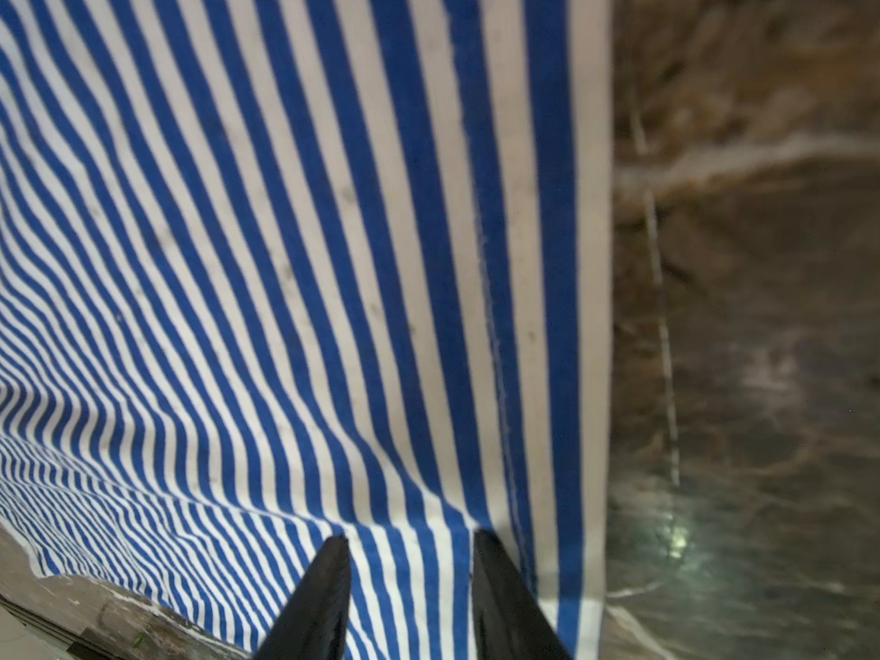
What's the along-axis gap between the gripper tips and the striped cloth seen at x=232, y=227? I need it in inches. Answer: The striped cloth seen at x=232, y=227 is 0.6 inches ahead.
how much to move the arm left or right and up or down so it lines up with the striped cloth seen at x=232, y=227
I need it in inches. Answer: Adjust 1.4 inches to the left and 2.8 inches up.
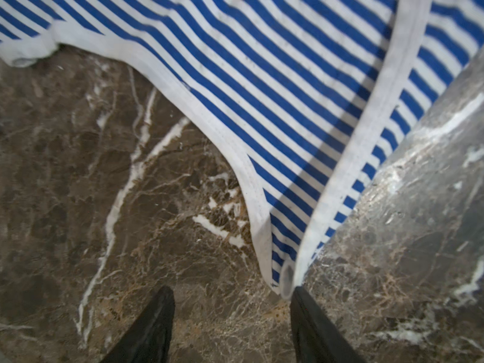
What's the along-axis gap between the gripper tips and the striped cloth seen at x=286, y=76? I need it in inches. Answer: The striped cloth seen at x=286, y=76 is 2.7 inches ahead.
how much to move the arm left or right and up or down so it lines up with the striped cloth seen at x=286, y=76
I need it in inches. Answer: Adjust 1.2 inches to the right and 3.4 inches up.
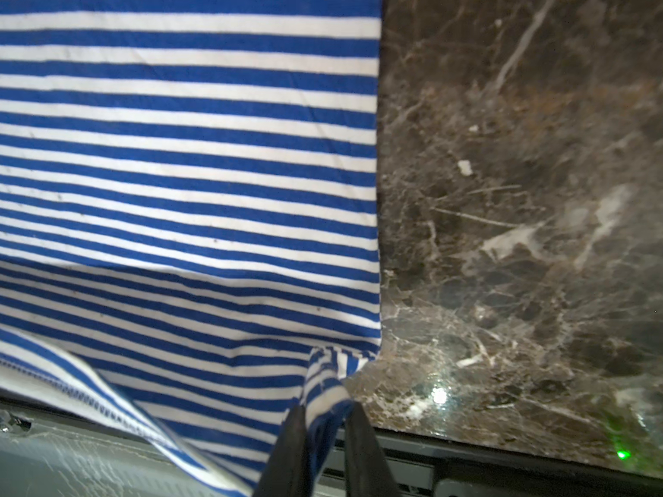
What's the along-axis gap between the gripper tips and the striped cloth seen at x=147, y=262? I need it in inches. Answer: The striped cloth seen at x=147, y=262 is 2.5 inches ahead.
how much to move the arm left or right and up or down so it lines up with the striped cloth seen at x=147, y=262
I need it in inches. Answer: Adjust 3.5 inches to the left and 0.8 inches up.
